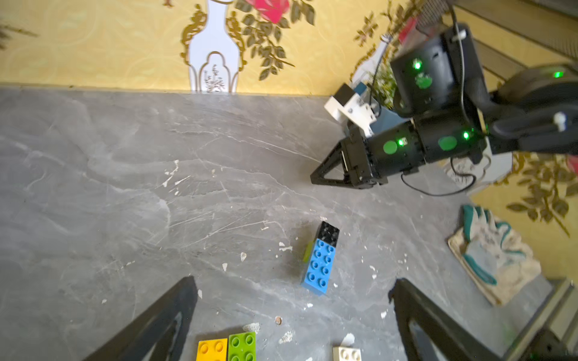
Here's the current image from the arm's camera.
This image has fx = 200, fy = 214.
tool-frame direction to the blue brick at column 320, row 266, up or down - Down.
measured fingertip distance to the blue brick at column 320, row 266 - 203 mm.
